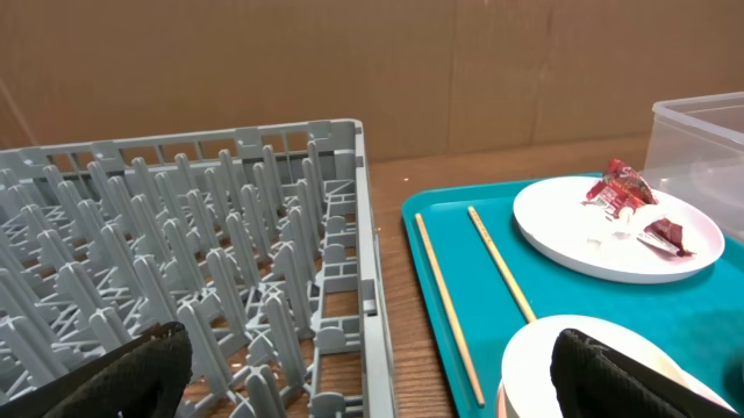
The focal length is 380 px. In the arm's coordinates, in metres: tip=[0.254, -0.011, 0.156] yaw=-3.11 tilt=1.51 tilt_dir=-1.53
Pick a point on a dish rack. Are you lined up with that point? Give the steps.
Dish rack: at (202, 238)
Spot straight below the gripper: below the picture
Gap right in the picture ≈ -0.179 m
Gap up in the picture ≈ 0.249 m
Picture right, in the arm's axes = (cos(yaw), sin(yaw)) = (cos(-3.11), sin(-3.11)) = (-1.000, -0.032)
Picture up, in the arm's axes = (-sin(yaw), cos(yaw)) = (0.032, -1.000)
Move = gap right × picture right + gap up × picture up = -0.179 × (-1.000, -0.032) + 0.249 × (0.032, -1.000) = (0.187, -0.243) m
Goal = tip + move = (0.254, -0.011) + (0.187, -0.243) = (0.441, -0.254) m
Distance to move = √(0.187² + (-0.243)²) = 0.307 m
Lined up (within 0.02 m)? 0.307 ≥ 0.02, so no
